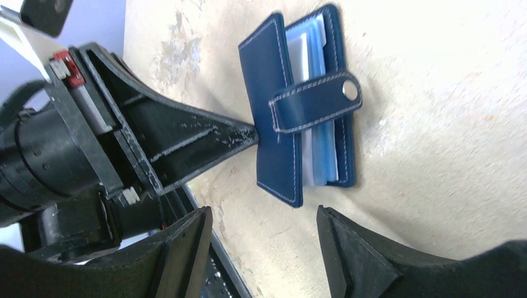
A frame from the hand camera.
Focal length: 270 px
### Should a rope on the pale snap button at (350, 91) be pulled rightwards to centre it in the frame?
no

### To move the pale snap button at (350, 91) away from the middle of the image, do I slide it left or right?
right

